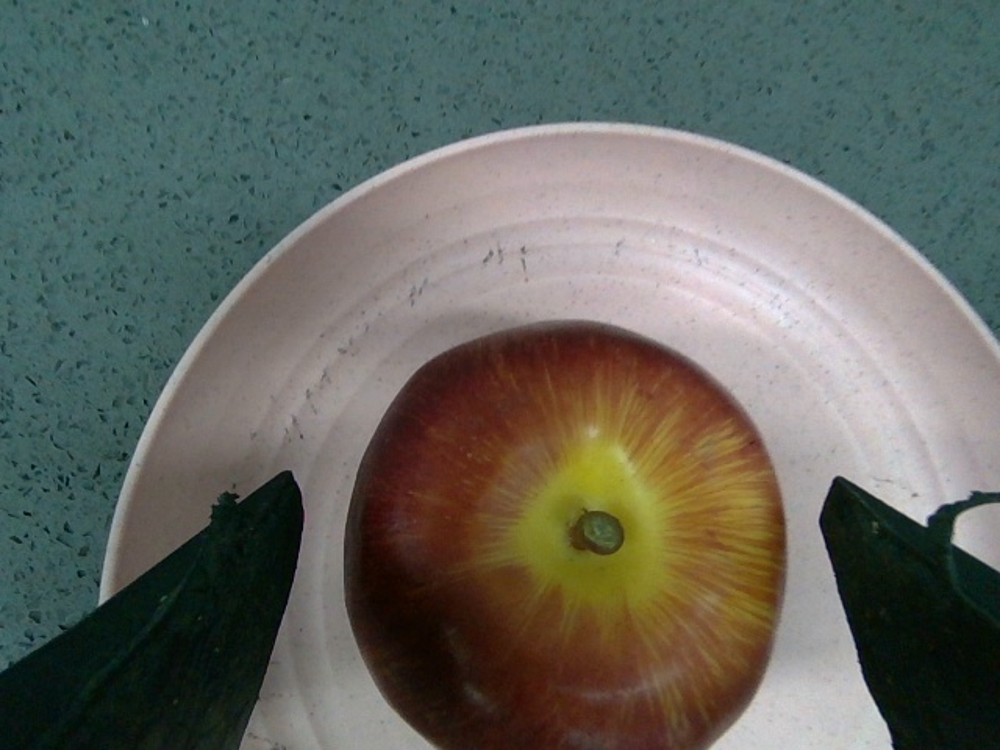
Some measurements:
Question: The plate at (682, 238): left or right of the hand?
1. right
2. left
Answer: 1.

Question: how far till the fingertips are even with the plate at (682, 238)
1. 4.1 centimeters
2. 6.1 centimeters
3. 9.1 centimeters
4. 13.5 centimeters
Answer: 3.

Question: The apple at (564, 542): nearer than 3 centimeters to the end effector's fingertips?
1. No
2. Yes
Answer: 2.

